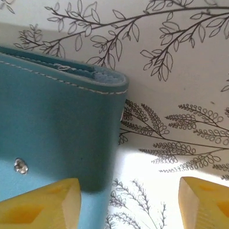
1. What horizontal-and-vertical displacement aligns the gripper with the card holder @ (49, 130) (centimetres)? Roughly is fine. Tell me briefly.
The offset is 3 centimeters left and 2 centimeters up.
